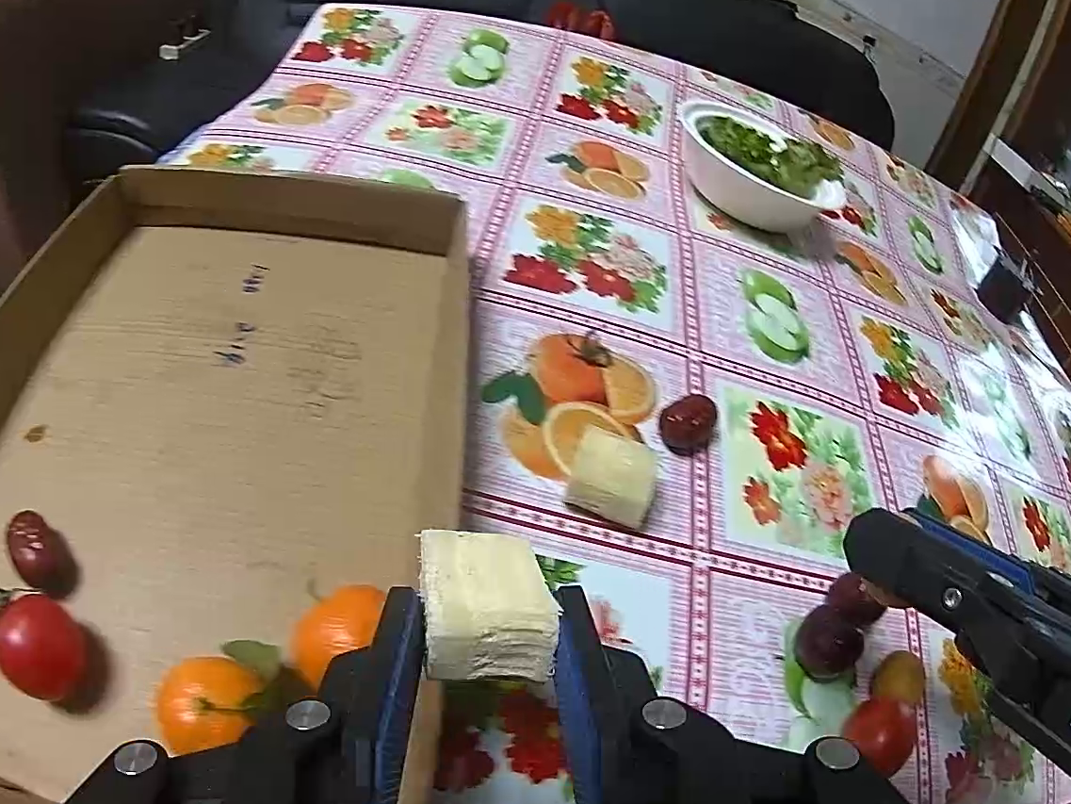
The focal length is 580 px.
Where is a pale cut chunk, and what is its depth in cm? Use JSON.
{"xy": [487, 616], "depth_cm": 10.9}
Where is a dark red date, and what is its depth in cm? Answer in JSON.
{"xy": [35, 546], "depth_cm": 15.3}
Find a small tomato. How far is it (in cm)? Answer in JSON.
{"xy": [881, 732], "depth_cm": 15.9}
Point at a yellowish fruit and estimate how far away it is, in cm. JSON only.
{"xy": [901, 676], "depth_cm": 18.0}
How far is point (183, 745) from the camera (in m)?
0.127
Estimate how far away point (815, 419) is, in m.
0.283
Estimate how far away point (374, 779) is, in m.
0.071
